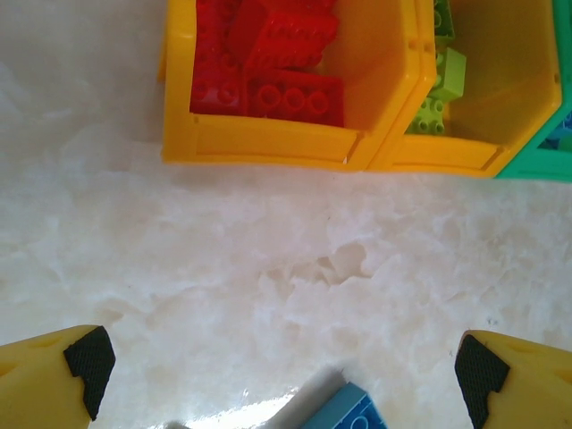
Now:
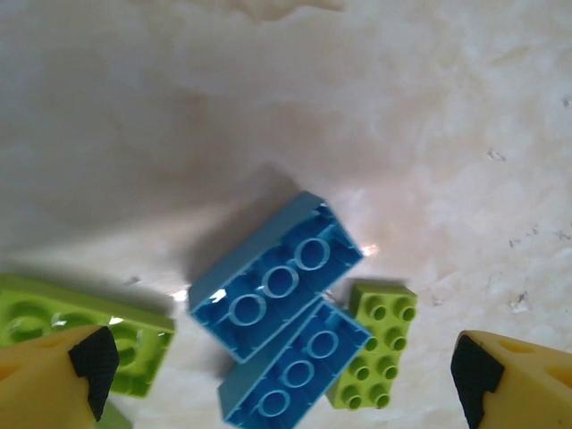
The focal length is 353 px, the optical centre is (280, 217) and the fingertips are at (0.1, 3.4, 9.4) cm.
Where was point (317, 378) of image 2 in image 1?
out of view
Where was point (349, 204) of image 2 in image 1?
[372, 388]
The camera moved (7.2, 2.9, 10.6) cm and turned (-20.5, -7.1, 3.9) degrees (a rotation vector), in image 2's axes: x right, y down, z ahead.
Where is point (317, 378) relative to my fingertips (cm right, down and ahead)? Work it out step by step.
Match in image 1: out of view, so can't triangulate
Depth ~ 15.3 cm
Right of the camera = (x - centre x) * depth / focal length = (317 - 280) * 15.3 / 353 = 1.6 cm
Down from the camera = (y - centre y) * depth / focal length = (378 - 217) * 15.3 / 353 = 7.0 cm
Offset = (right, down, depth) - fingertips = (1.6, 7.0, 15.3) - (0.1, 3.4, 9.4) = (1.5, 3.6, 5.9) cm
Between the fingers? no
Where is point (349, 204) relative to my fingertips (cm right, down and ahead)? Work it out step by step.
Match in image 1: (372, 388)
Lens distortion: small
Without the rotation = (372, 388) rotated by (20.5, 7.1, -3.9) degrees = (416, 246)
Parallax in x = 416 - 349 = 67 px
Pixels from centre = 416 - 280 = 136 px
Depth = (focal length * move right - pixels from centre * move ahead) / parallax = (353 * 7.2 - 136 * 10.6) / 67 = (2541.6 - 1441.6) / 67 = 1100 / 67 = 16.4 cm
Right of the camera = (x - centre x) * depth / focal length = (349 - 280) * 16.4 / 353 = 3.2 cm
Down from the camera = (y - centre y) * depth / focal length = (204 - 217) * 16.4 / 353 = -0.6 cm
Offset = (right, down, depth) - fingertips = (3.2, -0.6, 16.4) - (0.1, 3.4, 9.4) = (3.1, -4.0, 7.0) cm
Between the fingers? no
